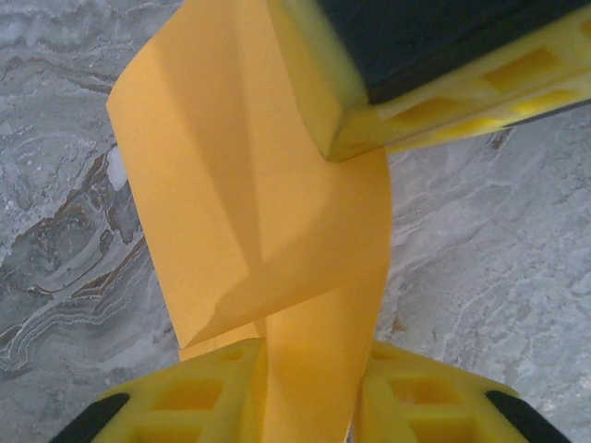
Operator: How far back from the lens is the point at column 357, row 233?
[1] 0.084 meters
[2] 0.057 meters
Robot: 1
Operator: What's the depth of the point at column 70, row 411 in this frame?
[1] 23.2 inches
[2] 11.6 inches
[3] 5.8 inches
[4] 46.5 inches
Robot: 3
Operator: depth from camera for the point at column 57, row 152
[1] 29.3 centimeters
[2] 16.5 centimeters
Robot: 2
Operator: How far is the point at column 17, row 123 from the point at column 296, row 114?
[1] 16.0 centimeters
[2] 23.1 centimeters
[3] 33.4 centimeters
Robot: 1
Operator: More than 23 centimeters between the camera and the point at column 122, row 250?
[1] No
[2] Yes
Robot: 1
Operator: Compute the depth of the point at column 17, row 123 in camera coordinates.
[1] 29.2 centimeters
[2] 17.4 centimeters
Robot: 2
